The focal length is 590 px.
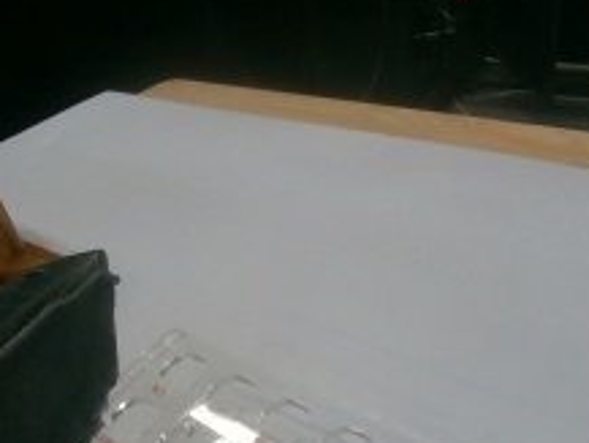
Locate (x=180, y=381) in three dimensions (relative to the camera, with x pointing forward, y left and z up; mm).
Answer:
(214, 41, -58)

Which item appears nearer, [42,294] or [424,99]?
[42,294]

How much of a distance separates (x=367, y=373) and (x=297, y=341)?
47 mm

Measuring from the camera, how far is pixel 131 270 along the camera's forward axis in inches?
15.99

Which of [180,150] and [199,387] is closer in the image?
[199,387]

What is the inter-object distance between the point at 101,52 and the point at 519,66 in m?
1.238

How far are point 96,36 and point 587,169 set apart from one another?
4.197 feet

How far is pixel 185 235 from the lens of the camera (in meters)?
0.432

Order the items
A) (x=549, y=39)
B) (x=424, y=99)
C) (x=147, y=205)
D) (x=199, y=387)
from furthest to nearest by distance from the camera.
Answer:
1. (x=424, y=99)
2. (x=549, y=39)
3. (x=147, y=205)
4. (x=199, y=387)

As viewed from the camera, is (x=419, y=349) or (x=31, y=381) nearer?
(x=31, y=381)

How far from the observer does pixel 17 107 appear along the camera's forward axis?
4.269 feet

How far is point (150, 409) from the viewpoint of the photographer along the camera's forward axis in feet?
0.675

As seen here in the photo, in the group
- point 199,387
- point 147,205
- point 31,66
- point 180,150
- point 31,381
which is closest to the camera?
point 31,381

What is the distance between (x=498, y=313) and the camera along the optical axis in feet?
1.018

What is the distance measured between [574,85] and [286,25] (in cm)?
104.3

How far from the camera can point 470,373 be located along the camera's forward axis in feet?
0.919

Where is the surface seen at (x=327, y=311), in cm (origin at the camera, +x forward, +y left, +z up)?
(33.8, -1.9, -5.2)

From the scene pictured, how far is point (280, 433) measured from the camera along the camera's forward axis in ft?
0.619

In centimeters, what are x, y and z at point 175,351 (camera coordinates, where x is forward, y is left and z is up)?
(22.7, 4.5, -5.0)

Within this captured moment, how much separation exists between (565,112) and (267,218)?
169.8 centimetres

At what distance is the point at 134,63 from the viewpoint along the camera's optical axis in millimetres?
1536

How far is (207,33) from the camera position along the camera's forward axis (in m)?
1.705

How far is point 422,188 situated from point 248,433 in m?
0.280
